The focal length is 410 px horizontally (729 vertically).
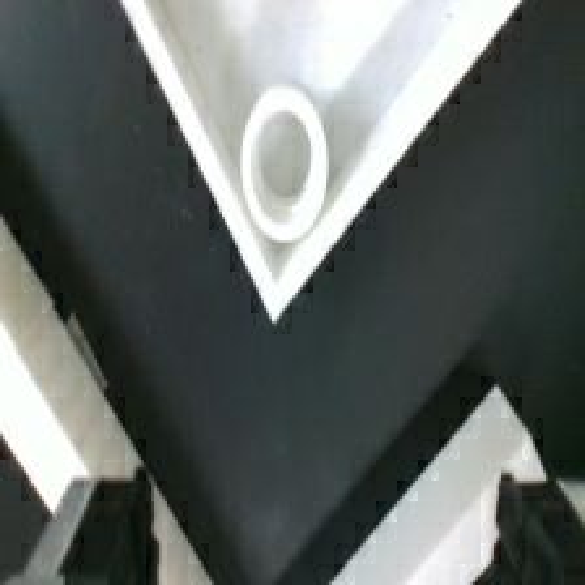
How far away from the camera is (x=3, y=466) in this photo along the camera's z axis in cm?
20.0

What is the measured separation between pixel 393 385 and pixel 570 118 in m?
0.104

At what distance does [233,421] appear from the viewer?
201mm

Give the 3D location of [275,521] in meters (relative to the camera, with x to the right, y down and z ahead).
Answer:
(-0.011, 0.067, 0.211)

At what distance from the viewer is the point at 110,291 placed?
0.188 meters

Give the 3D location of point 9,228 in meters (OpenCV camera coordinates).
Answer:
(-0.127, -0.015, 0.182)

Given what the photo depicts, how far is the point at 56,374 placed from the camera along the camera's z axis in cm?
17.3

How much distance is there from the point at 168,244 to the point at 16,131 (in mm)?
67

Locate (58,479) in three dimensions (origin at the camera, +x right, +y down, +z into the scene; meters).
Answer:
(-0.098, 0.044, 0.171)

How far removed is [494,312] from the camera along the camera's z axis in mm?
198

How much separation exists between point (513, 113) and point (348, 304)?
3.39 inches

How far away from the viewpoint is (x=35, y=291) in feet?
0.584

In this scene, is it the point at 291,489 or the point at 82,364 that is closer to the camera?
the point at 82,364

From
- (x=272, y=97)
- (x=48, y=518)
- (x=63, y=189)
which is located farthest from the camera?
(x=48, y=518)

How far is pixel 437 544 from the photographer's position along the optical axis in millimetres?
182

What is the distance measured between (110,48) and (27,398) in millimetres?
86

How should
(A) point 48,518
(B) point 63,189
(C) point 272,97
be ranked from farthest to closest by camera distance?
(A) point 48,518 → (B) point 63,189 → (C) point 272,97

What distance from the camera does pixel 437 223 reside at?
18.9 centimetres

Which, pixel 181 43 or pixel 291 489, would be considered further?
pixel 291 489

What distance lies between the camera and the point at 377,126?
180 millimetres

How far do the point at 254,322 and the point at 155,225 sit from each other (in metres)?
0.051

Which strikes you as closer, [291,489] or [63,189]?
[63,189]

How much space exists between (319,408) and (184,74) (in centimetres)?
10.6
